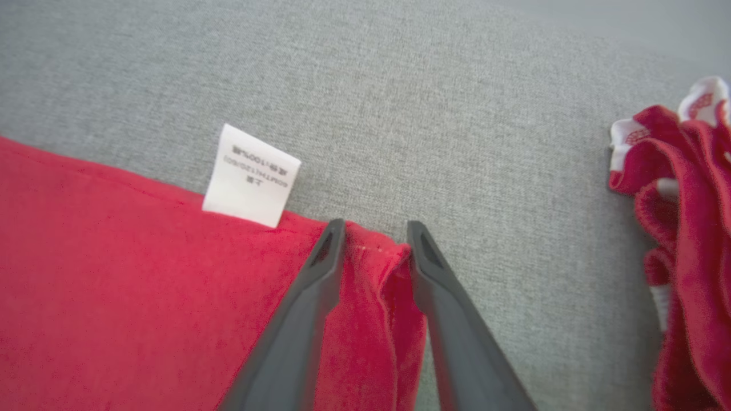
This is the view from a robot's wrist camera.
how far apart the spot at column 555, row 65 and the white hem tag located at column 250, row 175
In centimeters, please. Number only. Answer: 17.4
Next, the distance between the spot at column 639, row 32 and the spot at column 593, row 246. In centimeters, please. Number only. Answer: 17.5
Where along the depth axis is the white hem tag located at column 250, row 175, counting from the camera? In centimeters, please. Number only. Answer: 9.4
